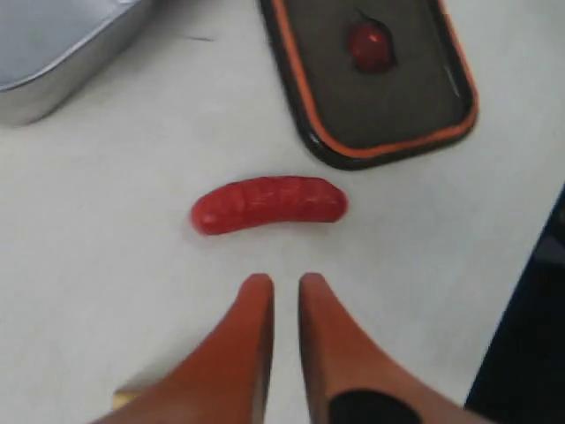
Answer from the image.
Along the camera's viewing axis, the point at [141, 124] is 0.258 metres out.
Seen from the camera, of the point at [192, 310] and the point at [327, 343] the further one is the point at [192, 310].
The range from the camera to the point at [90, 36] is 0.197 metres.
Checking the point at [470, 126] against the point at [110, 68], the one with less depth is the point at [110, 68].
